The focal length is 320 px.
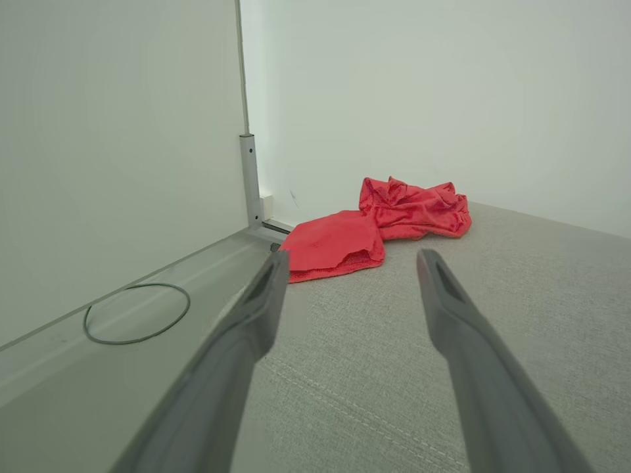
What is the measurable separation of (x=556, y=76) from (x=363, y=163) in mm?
475

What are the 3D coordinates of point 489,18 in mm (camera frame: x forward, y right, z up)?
(616, 352, 447)

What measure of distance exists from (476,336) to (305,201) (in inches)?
39.93

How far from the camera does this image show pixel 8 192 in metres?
0.603

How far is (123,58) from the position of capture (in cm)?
69.8

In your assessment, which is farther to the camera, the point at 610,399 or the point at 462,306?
the point at 610,399

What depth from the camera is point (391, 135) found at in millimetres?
819

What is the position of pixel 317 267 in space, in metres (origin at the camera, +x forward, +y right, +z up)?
(0.383, 0.003, -0.037)

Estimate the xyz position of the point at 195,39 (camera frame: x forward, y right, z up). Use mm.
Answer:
(806, -288, 477)

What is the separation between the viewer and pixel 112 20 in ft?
2.186

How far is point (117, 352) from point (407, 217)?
0.721 metres

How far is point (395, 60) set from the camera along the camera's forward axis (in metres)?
0.757

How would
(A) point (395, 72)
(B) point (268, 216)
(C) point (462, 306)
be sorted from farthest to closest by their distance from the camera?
(B) point (268, 216) > (A) point (395, 72) > (C) point (462, 306)

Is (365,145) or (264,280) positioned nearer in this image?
(264,280)

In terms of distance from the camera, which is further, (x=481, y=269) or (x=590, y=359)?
(x=481, y=269)

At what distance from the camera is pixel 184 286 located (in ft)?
3.252

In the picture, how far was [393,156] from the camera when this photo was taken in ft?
2.737

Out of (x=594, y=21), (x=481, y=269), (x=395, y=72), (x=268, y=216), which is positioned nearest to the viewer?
(x=481, y=269)

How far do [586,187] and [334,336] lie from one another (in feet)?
2.121

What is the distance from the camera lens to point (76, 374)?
69.2 cm

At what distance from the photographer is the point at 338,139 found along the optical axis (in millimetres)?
918

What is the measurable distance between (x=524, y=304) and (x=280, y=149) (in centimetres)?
90.0

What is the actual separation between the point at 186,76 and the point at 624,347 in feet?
3.115
